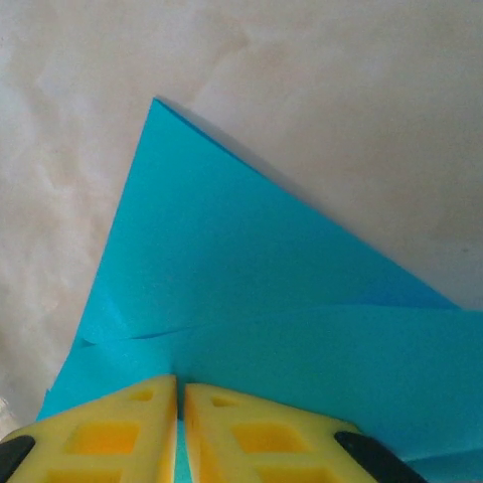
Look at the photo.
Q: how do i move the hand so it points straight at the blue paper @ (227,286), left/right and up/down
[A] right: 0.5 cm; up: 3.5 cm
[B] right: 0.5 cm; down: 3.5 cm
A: A
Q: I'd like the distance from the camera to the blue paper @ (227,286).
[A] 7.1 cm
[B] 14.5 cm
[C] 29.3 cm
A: A
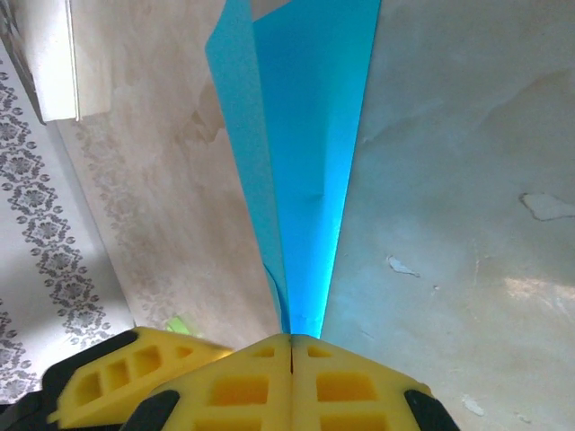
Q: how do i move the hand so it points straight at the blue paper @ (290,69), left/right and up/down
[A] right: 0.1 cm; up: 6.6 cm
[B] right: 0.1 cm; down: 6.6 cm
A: A
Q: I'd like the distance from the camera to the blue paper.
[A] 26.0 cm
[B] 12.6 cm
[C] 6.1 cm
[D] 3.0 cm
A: B
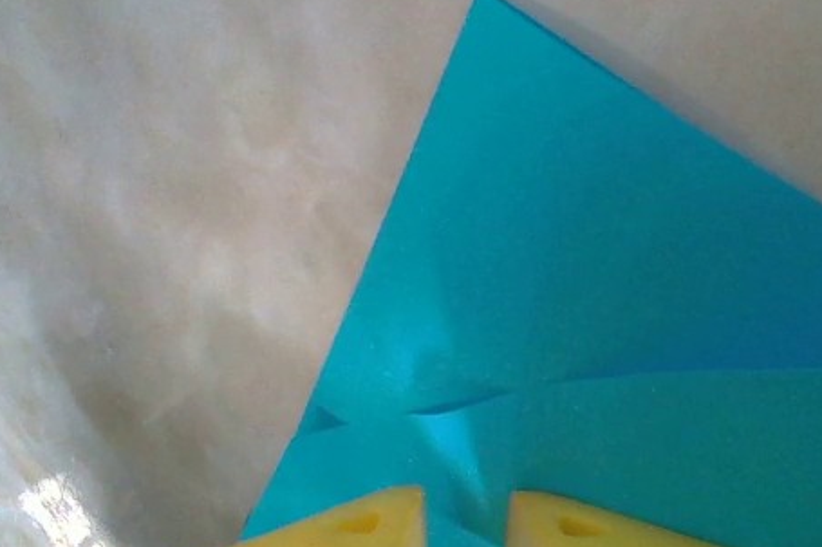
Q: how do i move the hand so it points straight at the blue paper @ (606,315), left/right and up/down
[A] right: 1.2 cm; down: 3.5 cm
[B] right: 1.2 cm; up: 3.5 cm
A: B
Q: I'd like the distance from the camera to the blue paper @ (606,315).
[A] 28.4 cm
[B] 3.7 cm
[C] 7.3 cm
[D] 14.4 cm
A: C
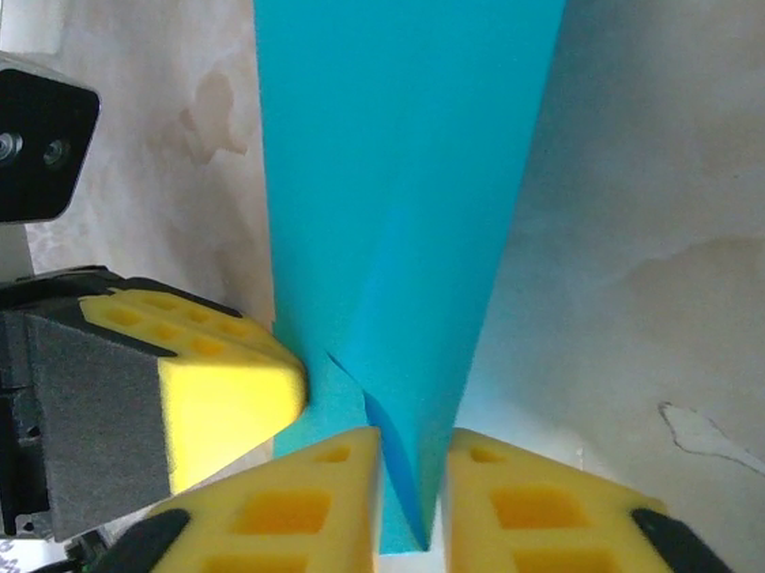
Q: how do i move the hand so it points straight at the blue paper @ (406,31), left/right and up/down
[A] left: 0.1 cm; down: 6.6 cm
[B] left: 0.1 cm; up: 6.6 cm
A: B
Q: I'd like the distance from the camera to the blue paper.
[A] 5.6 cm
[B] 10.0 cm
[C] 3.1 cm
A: B
